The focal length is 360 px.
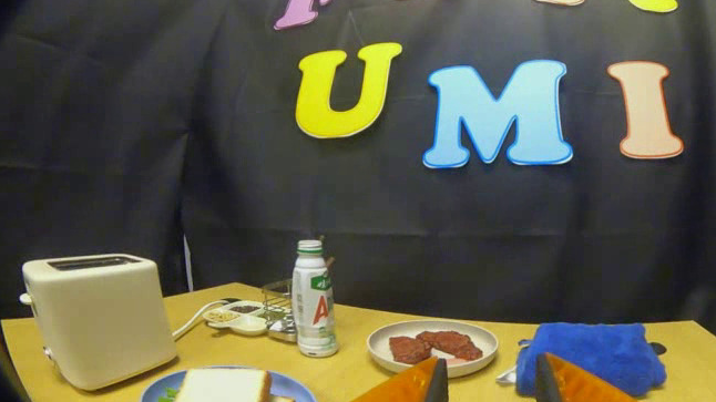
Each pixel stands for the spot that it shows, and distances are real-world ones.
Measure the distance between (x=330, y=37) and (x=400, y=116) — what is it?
1.383ft

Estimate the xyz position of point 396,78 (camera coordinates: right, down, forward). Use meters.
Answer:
(0.081, -0.370, 0.894)

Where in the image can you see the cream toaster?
[99, 318]

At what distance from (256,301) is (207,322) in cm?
17.7

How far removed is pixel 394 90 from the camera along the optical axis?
89.2 cm

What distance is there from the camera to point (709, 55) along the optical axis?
0.482 metres

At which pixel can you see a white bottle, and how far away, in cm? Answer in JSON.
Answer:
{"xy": [313, 298], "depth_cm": 51.8}

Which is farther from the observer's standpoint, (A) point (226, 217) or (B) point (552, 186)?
(A) point (226, 217)

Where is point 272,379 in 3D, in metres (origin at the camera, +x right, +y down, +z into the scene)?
(-0.126, 0.238, 0.376)

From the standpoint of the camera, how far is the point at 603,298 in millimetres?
616

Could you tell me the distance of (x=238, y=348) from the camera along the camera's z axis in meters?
0.517

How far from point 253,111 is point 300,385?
921mm

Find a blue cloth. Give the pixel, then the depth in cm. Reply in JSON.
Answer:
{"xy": [592, 357], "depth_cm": 30.1}

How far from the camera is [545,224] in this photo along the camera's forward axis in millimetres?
686

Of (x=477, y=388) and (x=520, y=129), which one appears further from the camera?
(x=520, y=129)

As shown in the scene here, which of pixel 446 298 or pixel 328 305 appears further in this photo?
pixel 446 298

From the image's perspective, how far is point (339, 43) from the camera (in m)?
0.990

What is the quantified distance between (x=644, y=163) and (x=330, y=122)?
2.605 ft

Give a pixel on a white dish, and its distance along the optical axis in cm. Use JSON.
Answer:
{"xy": [253, 316], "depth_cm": 64.6}

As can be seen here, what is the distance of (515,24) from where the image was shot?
0.753 meters

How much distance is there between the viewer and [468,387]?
1.260ft
